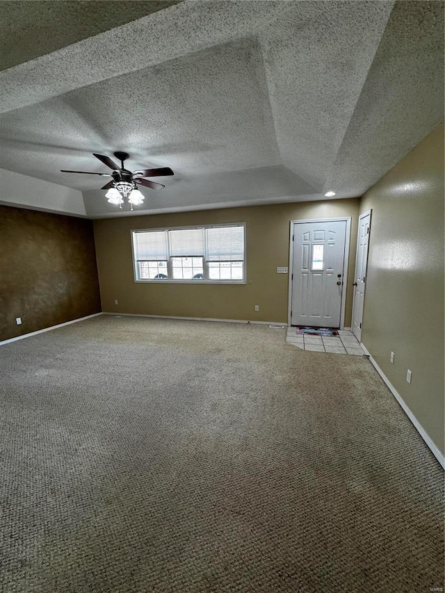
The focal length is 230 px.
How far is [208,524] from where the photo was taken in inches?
49.3

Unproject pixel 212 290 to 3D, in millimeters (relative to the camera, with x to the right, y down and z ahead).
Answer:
(-220, -121, 5109)

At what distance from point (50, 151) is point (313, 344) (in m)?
4.43

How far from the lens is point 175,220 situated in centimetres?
507

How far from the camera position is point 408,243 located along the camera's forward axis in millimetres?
2168

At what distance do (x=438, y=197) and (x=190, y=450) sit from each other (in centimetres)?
261

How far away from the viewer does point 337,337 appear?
13.1 feet

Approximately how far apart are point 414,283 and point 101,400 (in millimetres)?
3124

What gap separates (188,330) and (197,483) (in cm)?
316

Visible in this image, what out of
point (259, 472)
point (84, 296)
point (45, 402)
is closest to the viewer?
point (259, 472)

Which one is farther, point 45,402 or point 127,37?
point 45,402

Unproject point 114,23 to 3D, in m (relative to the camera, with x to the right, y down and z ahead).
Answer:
(-0.47, -1.18, 1.01)

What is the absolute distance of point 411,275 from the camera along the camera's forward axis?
208cm

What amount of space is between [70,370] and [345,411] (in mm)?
3166

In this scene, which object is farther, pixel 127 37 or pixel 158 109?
pixel 158 109

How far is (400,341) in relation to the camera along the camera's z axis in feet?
7.40

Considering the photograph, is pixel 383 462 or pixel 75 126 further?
pixel 75 126

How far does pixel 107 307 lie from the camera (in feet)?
19.9

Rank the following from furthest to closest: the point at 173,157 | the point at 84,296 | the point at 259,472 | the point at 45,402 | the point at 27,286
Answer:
the point at 84,296
the point at 27,286
the point at 173,157
the point at 45,402
the point at 259,472

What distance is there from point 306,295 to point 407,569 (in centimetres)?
375

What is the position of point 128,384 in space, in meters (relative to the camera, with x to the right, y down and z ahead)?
(-1.05, 0.99, 2.64)

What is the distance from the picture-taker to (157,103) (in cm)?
197

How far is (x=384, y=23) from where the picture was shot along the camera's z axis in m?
1.00
